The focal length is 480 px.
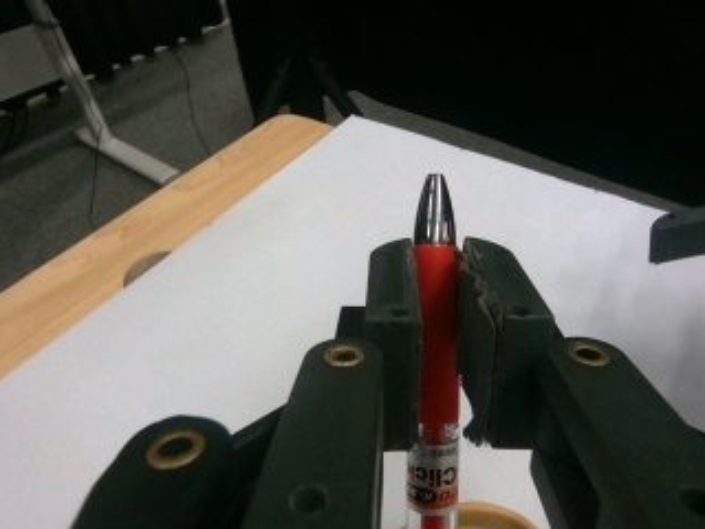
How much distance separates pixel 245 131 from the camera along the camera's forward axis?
1.757 metres

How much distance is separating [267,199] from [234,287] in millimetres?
100

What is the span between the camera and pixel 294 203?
40.3cm

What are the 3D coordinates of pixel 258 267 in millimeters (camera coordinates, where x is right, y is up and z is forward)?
(-67, -2, 353)

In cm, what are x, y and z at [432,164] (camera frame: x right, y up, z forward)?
(7.4, 9.1, 43.2)

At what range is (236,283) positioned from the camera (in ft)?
1.127

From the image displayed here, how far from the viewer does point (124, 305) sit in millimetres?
335

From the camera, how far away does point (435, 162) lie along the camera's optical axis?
1.421 ft

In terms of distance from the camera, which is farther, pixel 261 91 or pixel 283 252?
pixel 261 91

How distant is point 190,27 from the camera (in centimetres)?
231.7

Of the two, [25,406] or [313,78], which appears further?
[313,78]

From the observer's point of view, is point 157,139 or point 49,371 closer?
point 49,371

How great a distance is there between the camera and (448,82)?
41.99 inches

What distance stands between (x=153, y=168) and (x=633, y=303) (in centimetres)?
150.7

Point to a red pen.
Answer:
(437,320)

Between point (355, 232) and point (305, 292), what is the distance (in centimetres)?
6.8

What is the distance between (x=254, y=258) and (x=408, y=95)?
956 millimetres

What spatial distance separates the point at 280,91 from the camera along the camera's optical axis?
1417 mm
